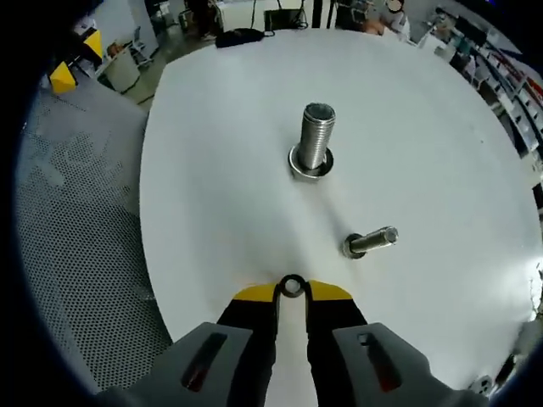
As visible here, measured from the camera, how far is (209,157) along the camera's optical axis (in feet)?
0.552

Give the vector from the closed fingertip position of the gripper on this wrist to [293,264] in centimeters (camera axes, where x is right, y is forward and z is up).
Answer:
(-0.5, 0.6, 0.8)

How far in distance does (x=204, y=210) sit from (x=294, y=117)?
136mm

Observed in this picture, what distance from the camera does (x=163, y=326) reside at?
11.4cm

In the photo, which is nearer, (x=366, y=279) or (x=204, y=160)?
(x=366, y=279)

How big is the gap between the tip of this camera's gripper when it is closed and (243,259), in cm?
4.7

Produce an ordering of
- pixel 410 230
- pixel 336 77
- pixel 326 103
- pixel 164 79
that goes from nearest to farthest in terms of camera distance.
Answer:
1. pixel 410 230
2. pixel 326 103
3. pixel 336 77
4. pixel 164 79

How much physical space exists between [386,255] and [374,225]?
29mm

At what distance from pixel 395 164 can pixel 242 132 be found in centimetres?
16.9

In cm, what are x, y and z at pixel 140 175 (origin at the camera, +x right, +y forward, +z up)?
(-17.6, 16.4, 3.5)

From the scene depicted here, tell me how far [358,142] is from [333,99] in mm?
75

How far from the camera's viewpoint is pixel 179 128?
18.6cm

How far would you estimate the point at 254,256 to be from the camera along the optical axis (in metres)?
0.136

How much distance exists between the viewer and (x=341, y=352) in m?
0.044

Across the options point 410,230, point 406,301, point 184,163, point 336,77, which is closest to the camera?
point 406,301

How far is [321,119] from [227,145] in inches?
4.37

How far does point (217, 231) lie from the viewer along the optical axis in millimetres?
143

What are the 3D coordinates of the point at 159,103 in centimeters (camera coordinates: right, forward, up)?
(-21.0, 21.1, 16.9)

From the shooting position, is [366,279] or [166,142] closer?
[366,279]

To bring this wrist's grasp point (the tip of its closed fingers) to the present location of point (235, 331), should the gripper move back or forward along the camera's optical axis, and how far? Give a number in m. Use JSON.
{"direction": "back", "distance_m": 0.071}

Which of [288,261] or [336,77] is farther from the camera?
[336,77]

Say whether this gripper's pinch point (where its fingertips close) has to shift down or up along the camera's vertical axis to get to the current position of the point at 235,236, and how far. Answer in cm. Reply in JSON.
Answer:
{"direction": "up", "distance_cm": 2.9}

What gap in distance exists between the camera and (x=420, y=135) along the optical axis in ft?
0.601

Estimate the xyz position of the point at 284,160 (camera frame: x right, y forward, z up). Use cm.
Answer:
(0.0, 16.5, 4.1)

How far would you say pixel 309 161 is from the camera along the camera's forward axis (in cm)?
13.5

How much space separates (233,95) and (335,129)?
0.142m

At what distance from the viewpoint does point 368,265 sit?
13.2 centimetres
